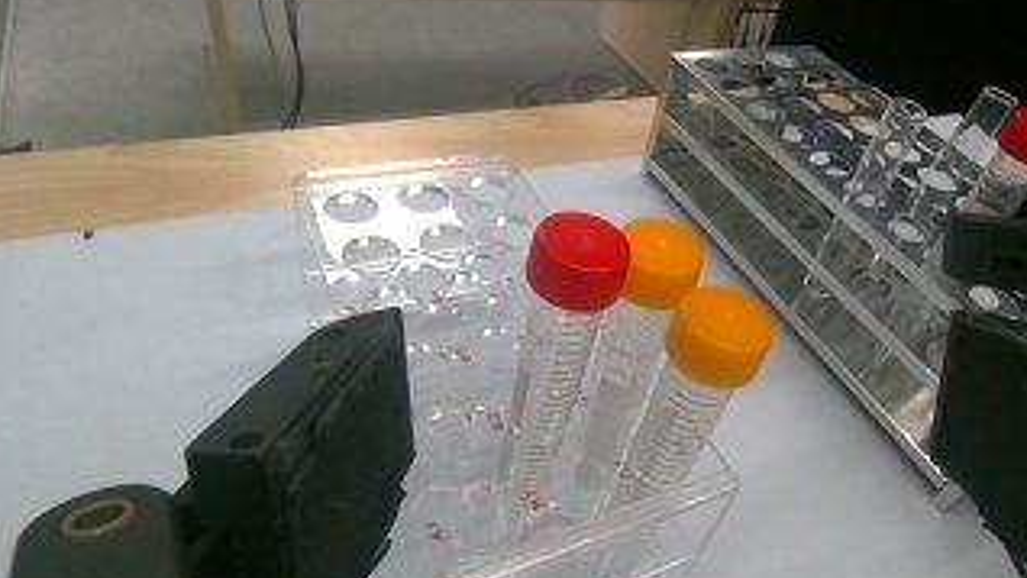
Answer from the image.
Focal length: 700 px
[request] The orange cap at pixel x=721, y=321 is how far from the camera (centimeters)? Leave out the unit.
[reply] 14.3
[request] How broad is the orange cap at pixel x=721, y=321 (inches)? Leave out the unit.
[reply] 0.8
